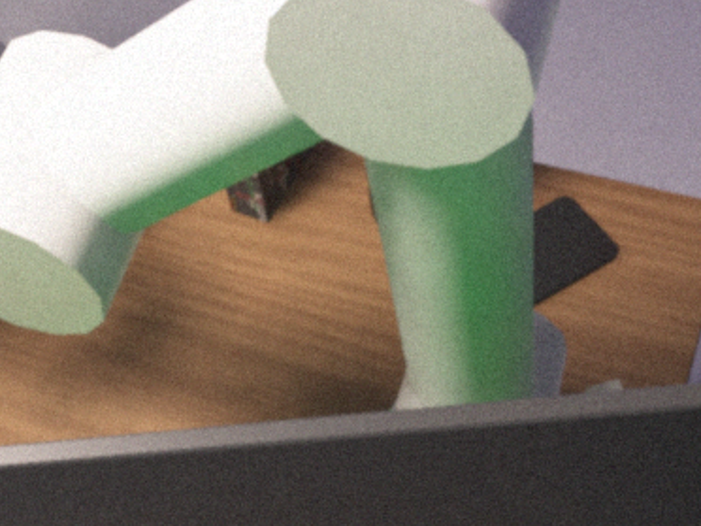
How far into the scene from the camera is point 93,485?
338mm

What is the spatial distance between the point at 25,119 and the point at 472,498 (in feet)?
0.891

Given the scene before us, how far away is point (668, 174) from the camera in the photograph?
78.15 inches

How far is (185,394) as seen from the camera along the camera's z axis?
87.2 centimetres

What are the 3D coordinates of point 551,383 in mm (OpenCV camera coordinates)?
(130, 79, 718)

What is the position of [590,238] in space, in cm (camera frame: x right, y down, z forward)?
(19.6, -2.0, 91.3)

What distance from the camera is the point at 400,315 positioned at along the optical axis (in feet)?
2.021

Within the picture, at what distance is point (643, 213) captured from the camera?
3.059 ft

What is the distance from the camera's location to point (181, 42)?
448 millimetres

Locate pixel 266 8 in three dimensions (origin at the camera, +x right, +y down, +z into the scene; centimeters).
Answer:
(-3.3, -9.9, 42.6)

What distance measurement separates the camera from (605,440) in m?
0.331

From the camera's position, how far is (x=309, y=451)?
32.6cm

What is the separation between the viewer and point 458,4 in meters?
0.369
